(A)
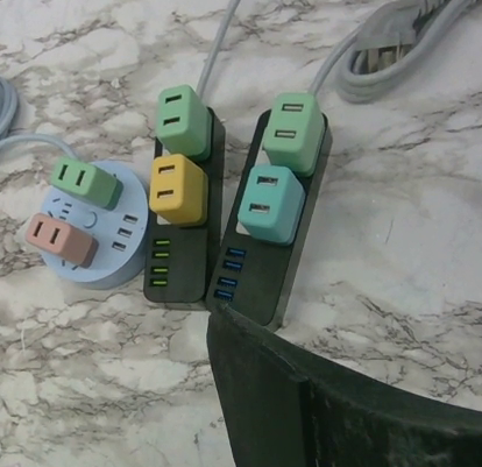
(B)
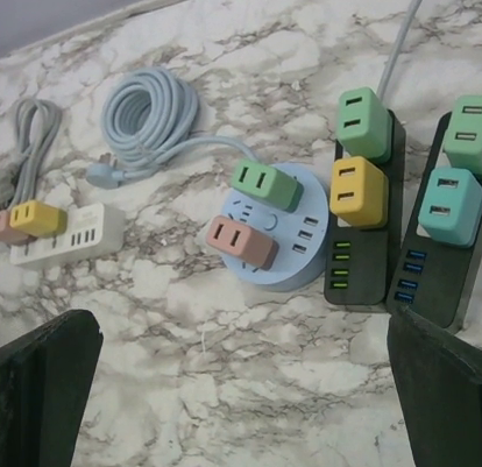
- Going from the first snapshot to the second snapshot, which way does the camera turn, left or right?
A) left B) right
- A)
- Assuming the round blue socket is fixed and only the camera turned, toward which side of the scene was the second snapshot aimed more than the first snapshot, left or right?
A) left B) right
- A)
